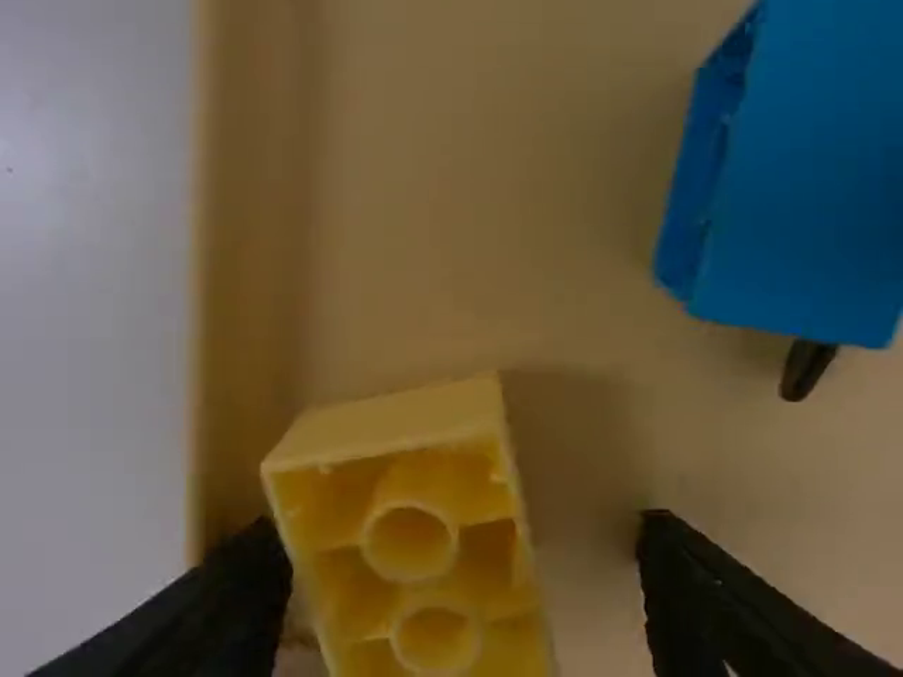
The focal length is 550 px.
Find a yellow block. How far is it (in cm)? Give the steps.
Position in the image: (411, 542)
Opposite edges: (295, 569), (525, 524)
Size in the image = √((525 - 295)² + (569 - 524)²) = 234 px
Real size ≈ 3.2 cm
Depth = focal length × real size / size in the image = 550 × 3.2 / 234 = 7.5 cm
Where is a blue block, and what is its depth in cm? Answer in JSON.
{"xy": [804, 169], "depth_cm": 5.5}
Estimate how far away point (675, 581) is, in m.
0.08
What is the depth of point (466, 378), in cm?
9.4
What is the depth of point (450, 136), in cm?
8.5
